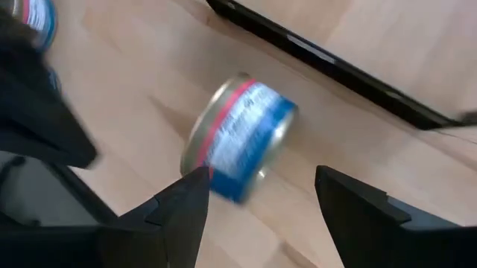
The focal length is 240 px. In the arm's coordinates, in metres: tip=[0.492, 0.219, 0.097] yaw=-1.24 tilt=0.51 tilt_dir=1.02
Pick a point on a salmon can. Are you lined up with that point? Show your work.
Salmon can: at (238, 138)
Spot straight below the gripper: (294, 161)
Error right in the image ≈ -0.019 m
Error up in the image ≈ 0.017 m
Image right, in the arm's axes = (cos(yaw), sin(yaw)) = (cos(-1.24), sin(-1.24)) = (0.325, -0.946)
Image up, in the arm's axes = (-sin(yaw), cos(yaw)) = (0.946, 0.325)
Move = error right × image right + error up × image up = -0.019 × (0.325, -0.946) + 0.017 × (0.946, 0.325) = (0.010, 0.023) m
Target = tip + move = (0.492, 0.219) + (0.010, 0.023) = (0.502, 0.242) m
Length of the move = √(0.010² + 0.023²) = 0.025 m
Lined up (within 0.02 m)? 0.025 ≥ 0.02, so no
